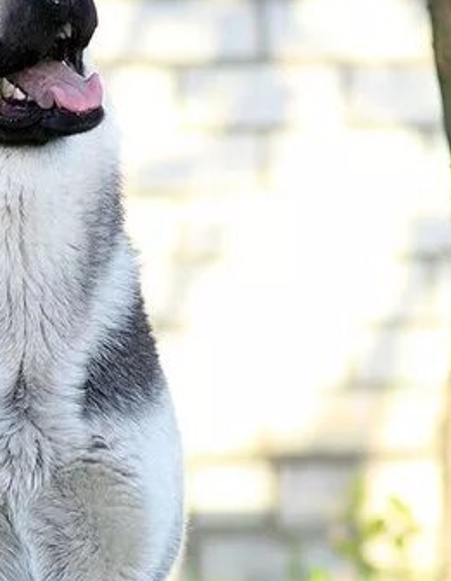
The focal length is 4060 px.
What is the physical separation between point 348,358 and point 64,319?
10.2 m

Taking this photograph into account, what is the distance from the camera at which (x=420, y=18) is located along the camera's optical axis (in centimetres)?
1775

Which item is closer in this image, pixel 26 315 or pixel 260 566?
pixel 26 315

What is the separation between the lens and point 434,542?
17331 mm

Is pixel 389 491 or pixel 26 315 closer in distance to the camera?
pixel 26 315

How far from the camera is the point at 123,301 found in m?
7.59

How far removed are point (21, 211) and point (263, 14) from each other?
10.1m

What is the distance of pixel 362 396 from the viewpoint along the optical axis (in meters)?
17.6

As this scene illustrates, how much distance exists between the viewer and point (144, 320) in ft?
25.2

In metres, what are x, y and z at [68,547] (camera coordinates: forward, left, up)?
(7.21, 0.28, -0.46)

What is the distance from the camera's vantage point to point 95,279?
7593 mm

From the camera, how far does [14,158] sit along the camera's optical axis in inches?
304

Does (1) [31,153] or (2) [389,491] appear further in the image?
(2) [389,491]

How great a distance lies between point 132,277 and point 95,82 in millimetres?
382

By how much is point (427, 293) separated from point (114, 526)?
10.6m

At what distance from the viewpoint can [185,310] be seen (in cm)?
1757

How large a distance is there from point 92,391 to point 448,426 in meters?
6.29

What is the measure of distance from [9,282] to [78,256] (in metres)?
0.19

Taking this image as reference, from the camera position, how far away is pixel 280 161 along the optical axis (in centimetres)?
1778

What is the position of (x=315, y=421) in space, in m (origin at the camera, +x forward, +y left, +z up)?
(17.59, -0.39, -0.56)

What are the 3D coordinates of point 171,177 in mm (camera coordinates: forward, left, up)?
(17705, 233, 492)
